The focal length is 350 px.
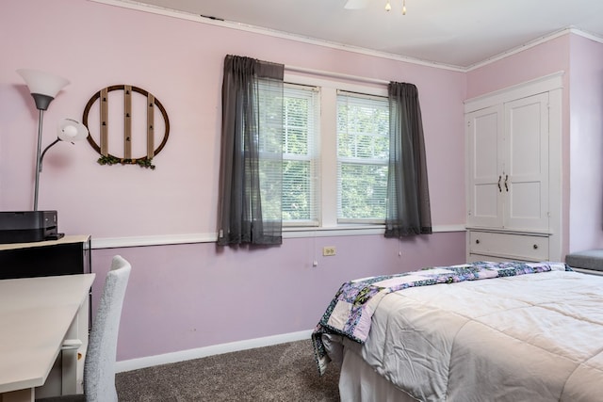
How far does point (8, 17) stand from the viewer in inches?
87.0

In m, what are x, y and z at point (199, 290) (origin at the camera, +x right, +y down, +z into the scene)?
(-0.76, 0.67, 2.64)

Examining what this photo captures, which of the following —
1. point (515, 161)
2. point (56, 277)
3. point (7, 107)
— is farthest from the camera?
point (515, 161)

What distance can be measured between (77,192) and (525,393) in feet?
8.49

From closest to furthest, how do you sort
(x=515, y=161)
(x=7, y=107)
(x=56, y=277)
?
(x=56, y=277)
(x=7, y=107)
(x=515, y=161)

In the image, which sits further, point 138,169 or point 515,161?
point 515,161

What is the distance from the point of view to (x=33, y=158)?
226 cm

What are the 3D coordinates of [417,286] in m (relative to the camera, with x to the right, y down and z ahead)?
(0.57, 0.42, 1.73)

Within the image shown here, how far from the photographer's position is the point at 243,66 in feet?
8.94

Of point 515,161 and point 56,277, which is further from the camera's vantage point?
point 515,161

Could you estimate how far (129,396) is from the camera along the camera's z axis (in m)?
2.10

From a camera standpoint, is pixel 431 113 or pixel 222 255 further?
pixel 431 113

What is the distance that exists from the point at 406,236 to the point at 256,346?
5.58 feet

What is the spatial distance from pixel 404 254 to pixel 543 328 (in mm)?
2243

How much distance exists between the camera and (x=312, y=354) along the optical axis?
2.66 m

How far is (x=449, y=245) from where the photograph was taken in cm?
366

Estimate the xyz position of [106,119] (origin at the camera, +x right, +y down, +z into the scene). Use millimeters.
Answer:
(-1326, -559, 2412)

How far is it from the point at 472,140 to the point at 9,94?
3875 mm

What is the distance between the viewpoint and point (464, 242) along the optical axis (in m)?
3.75

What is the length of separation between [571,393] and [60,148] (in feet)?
9.21

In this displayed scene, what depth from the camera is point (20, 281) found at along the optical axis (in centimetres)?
154

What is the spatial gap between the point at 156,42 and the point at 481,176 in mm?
3176

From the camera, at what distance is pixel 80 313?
4.94ft
